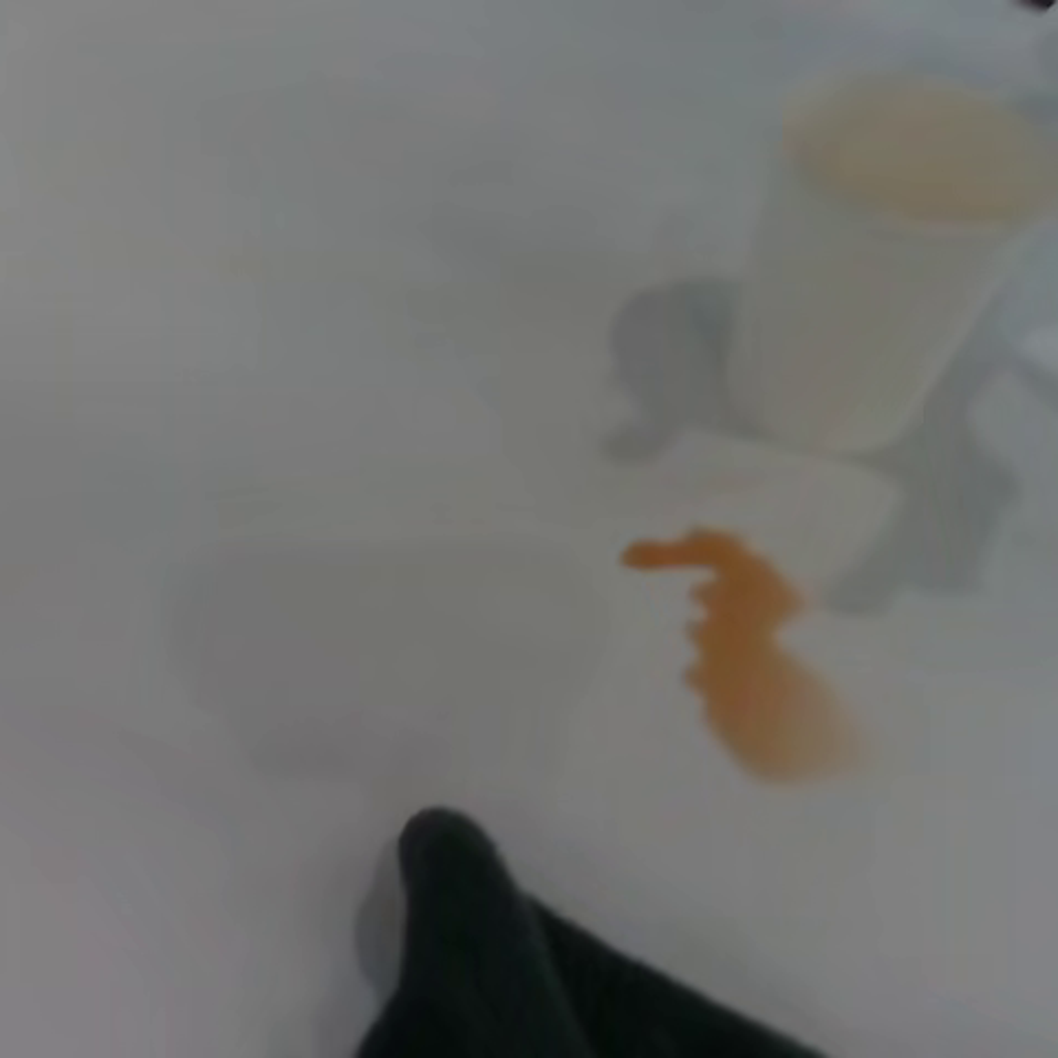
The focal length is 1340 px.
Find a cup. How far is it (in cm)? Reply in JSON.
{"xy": [871, 252], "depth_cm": 31.5}
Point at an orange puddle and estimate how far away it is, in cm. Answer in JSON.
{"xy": [750, 653], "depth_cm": 32.1}
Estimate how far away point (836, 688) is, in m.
0.316
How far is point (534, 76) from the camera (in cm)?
49.9
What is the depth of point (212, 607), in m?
0.318
